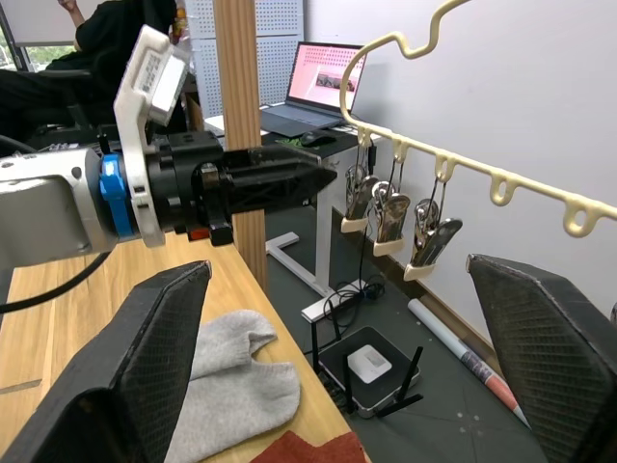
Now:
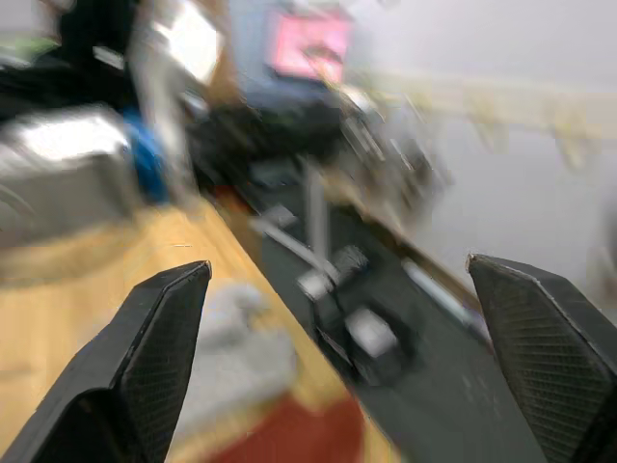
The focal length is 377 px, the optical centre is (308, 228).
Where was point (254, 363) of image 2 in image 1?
[259, 392]
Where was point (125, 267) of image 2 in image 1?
[133, 284]
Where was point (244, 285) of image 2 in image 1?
[251, 309]
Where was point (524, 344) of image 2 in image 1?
on the gripper
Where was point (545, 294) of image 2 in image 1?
on the gripper
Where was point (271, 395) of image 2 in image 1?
[273, 427]
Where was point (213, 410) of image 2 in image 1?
[215, 439]
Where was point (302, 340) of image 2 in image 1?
[306, 372]
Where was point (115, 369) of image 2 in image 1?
on the gripper
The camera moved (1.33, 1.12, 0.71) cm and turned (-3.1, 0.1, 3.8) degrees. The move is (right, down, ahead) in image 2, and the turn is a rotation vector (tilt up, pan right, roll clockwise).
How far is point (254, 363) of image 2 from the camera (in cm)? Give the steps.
Same point in image 1: (259, 392)
Lens distortion: small
Corrected for the turn = (259, 392) rotated by (3.1, -0.1, -3.8) degrees = (269, 371)
Shift in x = 269 - 254 = 15 px
Pixels from centre = 269 - 308 = -39 px
Depth = (focal length × move right - pixels from centre × move ahead) / shift = (377 × 1.33 - (-39) × 0.71) / 15 = (501.41 - (-27.69)) / 15 = 529.1 / 15 = 35.3 cm
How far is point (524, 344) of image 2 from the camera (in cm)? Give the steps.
Same point in image 1: it moves with the camera, so can't triangulate
Estimated depth ≈ 7.9 cm
